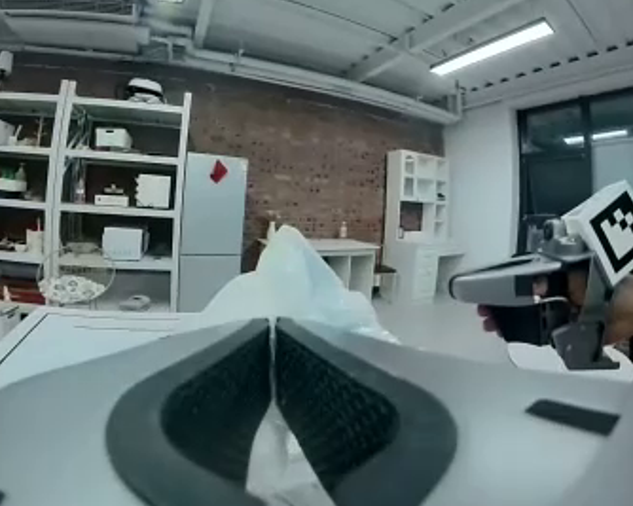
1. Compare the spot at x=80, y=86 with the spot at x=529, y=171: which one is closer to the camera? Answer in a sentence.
Of the spot at x=80, y=86 and the spot at x=529, y=171, the lower depth value goes to the spot at x=80, y=86.
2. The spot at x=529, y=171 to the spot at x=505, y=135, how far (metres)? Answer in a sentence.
The distance separating the spot at x=529, y=171 and the spot at x=505, y=135 is roughly 0.60 metres.
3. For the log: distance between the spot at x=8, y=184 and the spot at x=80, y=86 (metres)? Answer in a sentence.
The spot at x=8, y=184 and the spot at x=80, y=86 are 1.27 metres apart.
